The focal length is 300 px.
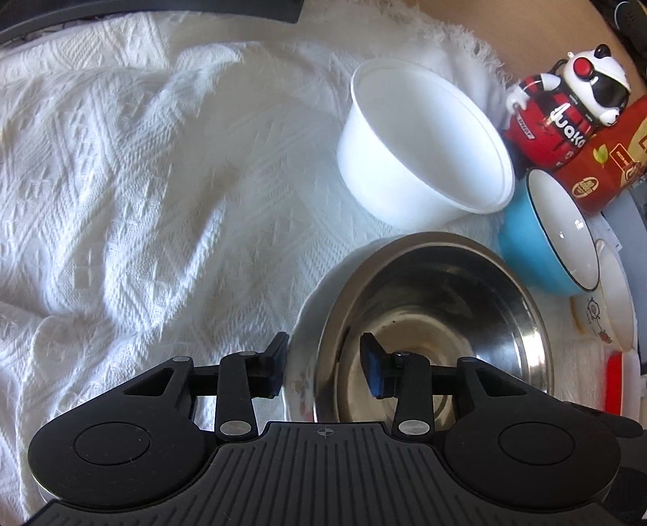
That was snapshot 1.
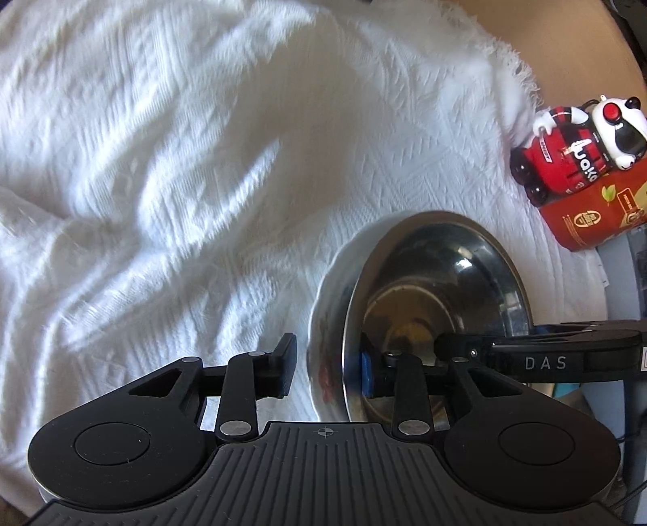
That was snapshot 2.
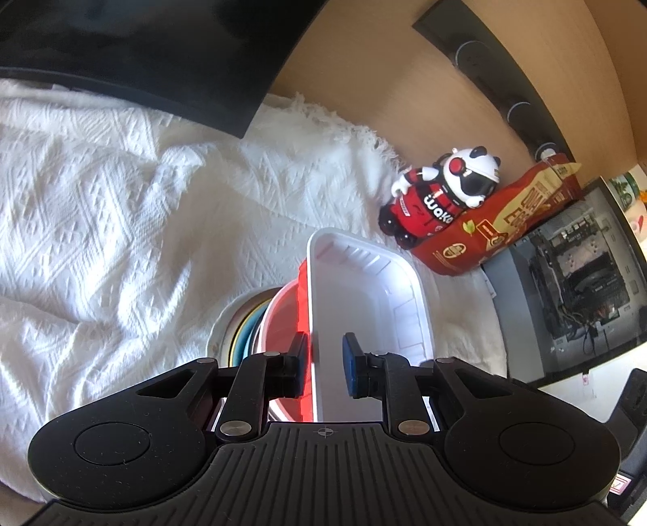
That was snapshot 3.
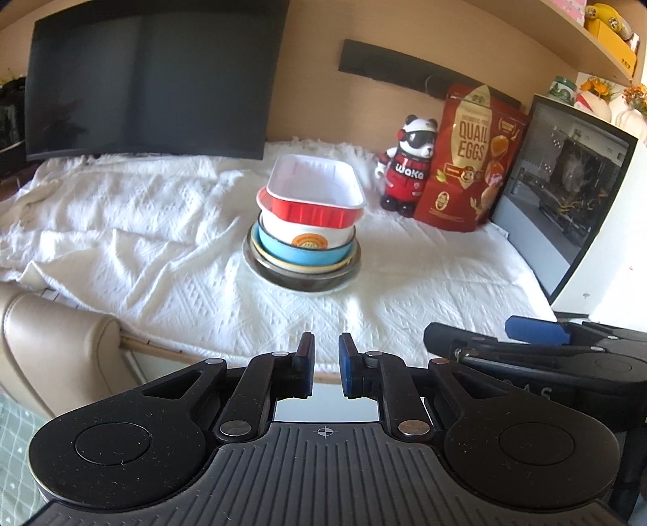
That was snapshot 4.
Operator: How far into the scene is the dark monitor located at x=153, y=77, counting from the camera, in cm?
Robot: 49.4 centimetres.
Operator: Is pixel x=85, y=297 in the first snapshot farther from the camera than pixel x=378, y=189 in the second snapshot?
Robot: No.
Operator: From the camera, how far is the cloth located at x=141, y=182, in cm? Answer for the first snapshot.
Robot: 13.8 centimetres.
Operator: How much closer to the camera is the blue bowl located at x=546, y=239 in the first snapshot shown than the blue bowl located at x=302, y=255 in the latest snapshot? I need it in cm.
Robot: 19.1 centimetres.
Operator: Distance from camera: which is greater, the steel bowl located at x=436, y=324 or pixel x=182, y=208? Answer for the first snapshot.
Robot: The steel bowl located at x=436, y=324.
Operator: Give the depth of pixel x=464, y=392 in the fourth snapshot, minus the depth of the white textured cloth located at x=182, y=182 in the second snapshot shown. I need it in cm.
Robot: -7.2 centimetres.
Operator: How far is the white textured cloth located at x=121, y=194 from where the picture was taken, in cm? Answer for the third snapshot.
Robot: 24.6 centimetres.
